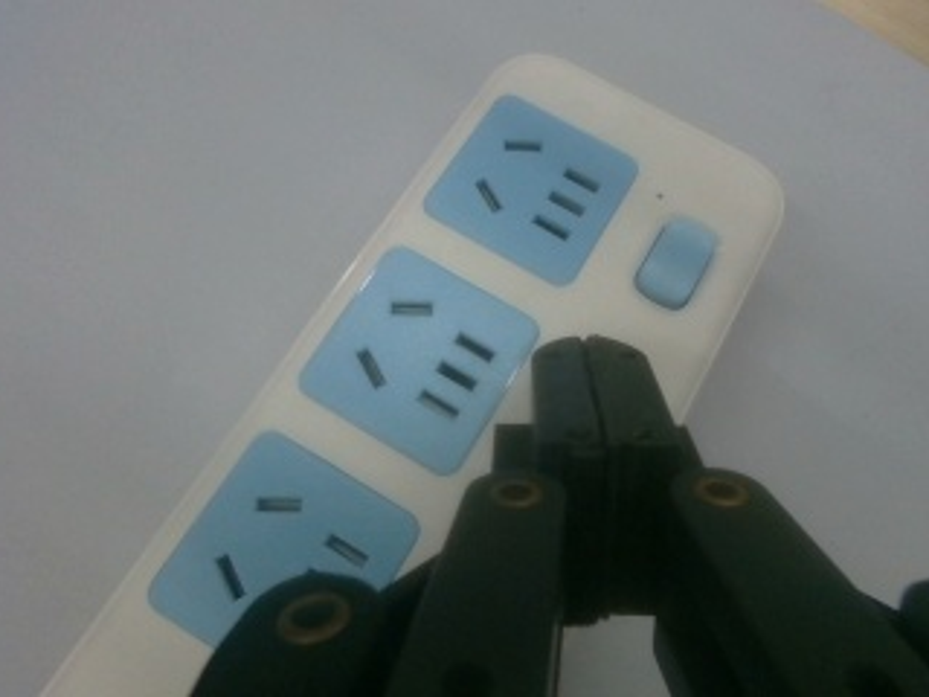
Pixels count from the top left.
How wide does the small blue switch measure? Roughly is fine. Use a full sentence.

The small blue switch is approximately 11 mm in width.

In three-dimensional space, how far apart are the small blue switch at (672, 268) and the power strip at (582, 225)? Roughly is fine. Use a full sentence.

The small blue switch at (672, 268) and the power strip at (582, 225) are 20 mm apart.

